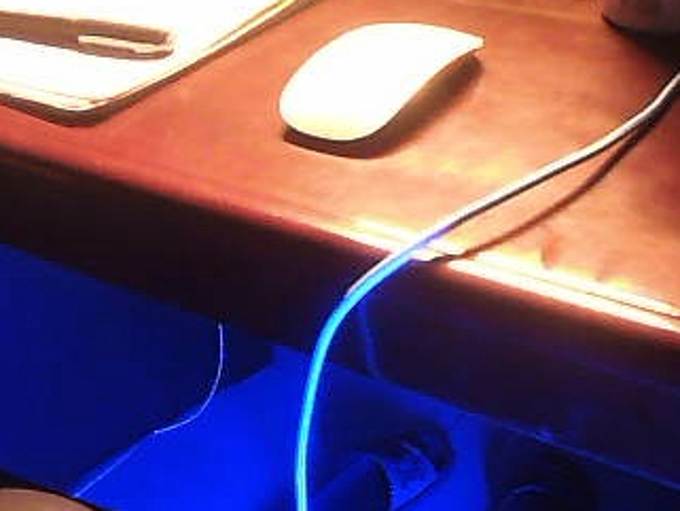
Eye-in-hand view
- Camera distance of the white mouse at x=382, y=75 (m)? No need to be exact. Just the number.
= 0.43
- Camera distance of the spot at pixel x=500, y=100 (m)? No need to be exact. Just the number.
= 0.42
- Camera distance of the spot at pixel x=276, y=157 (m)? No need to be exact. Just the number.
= 0.40
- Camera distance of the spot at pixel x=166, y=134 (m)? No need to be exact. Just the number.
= 0.42
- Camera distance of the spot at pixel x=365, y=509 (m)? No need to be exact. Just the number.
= 1.13
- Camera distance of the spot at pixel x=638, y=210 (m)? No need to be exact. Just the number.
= 0.34
